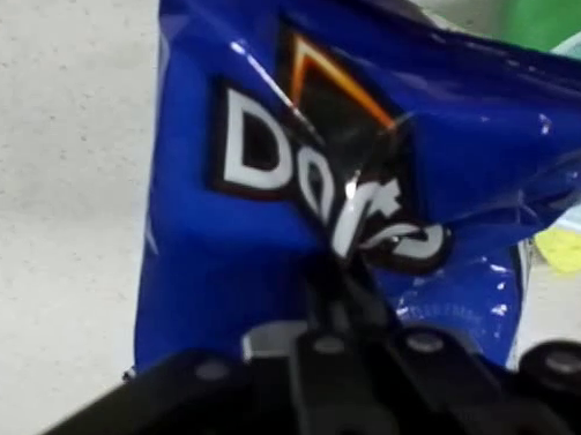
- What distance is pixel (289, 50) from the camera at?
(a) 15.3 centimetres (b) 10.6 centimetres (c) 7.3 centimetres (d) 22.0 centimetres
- (a) 15.3 centimetres
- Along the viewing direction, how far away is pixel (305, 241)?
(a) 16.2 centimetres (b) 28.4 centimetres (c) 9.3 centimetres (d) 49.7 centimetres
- (a) 16.2 centimetres
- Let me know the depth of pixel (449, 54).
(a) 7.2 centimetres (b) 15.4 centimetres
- (b) 15.4 centimetres
